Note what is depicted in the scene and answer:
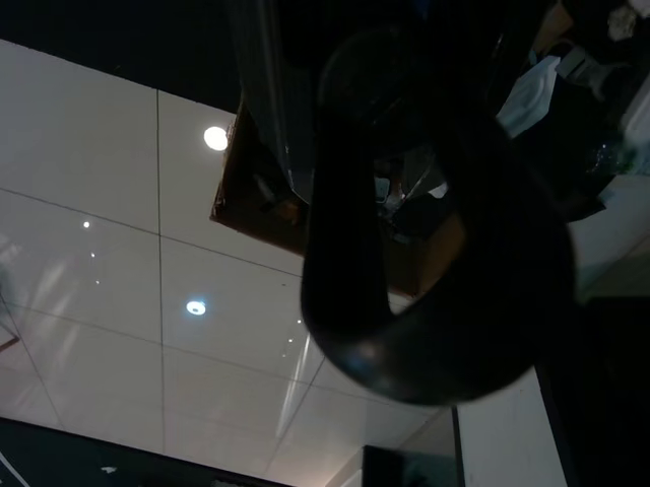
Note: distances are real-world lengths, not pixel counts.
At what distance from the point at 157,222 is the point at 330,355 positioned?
0.94 metres

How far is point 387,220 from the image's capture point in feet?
2.51

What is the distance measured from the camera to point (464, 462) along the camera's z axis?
3.018 feet

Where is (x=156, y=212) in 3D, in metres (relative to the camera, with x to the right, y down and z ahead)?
(-0.384, -0.083, 0.894)

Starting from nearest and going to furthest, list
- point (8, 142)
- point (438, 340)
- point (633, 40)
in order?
1. point (438, 340)
2. point (633, 40)
3. point (8, 142)

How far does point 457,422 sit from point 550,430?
308 millimetres

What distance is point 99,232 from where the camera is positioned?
37.44 inches

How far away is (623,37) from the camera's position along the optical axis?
1.864 feet

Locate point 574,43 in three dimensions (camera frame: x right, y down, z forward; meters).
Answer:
(0.359, -0.302, 0.581)

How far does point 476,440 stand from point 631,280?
496 mm

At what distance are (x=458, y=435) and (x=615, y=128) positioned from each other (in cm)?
74.4

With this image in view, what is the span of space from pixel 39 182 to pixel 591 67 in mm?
1077

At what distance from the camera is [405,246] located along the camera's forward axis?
82.2cm

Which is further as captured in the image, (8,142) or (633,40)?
(8,142)

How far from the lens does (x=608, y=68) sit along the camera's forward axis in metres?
0.60

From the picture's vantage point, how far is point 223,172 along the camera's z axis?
1.973ft

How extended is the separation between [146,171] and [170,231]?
0.16m

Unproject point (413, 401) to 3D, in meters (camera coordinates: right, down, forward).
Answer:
(0.012, 0.021, 0.055)

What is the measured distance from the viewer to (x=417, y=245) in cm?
81.2

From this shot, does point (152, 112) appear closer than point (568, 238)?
No

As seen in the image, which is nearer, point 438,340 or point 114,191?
point 438,340

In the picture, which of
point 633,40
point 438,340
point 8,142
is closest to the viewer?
point 438,340

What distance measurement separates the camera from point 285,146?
0.07 meters
